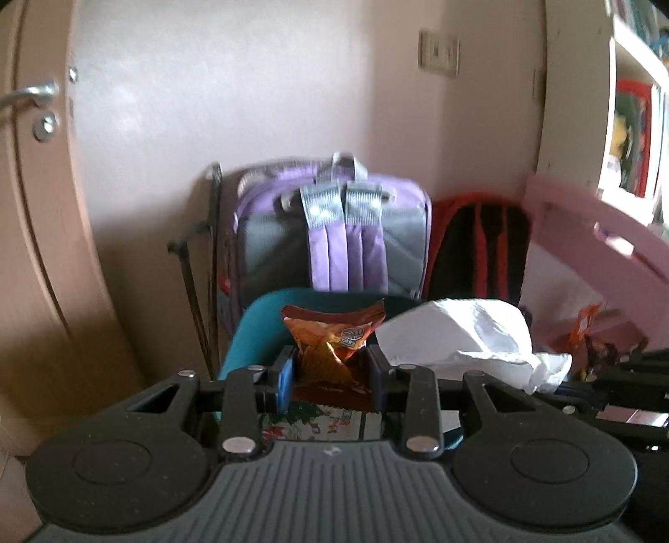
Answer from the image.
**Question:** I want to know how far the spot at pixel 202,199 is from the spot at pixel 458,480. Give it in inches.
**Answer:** 23.8

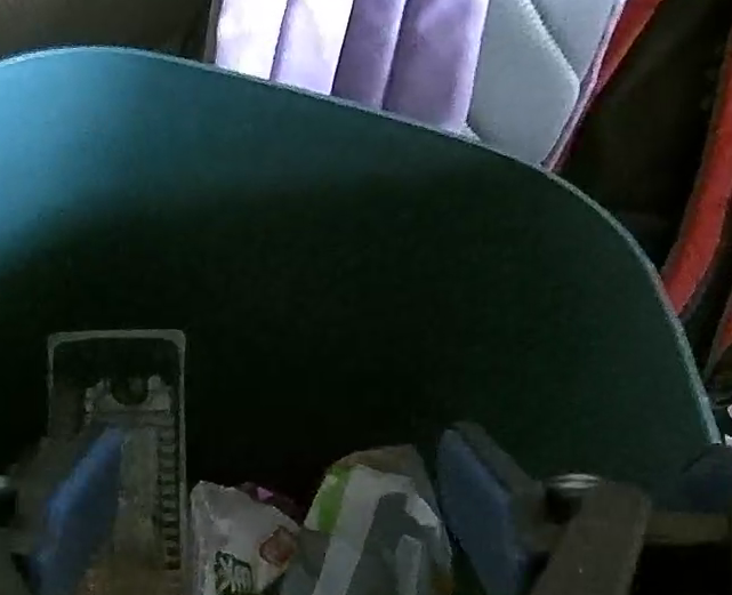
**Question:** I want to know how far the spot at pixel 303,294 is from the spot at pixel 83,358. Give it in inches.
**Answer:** 3.4

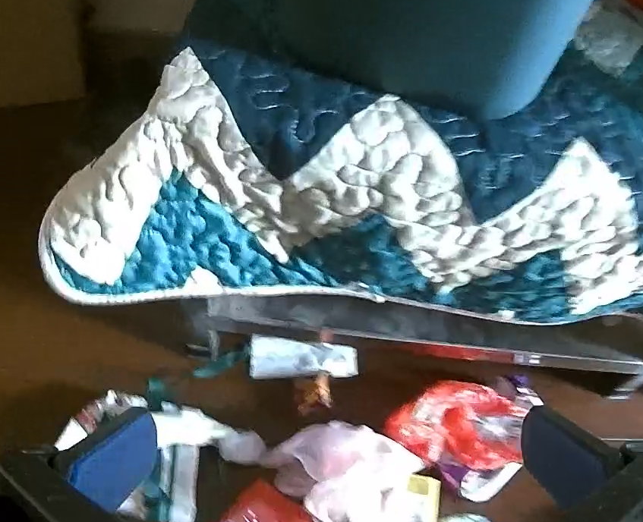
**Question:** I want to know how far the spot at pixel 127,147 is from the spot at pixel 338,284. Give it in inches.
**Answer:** 8.6

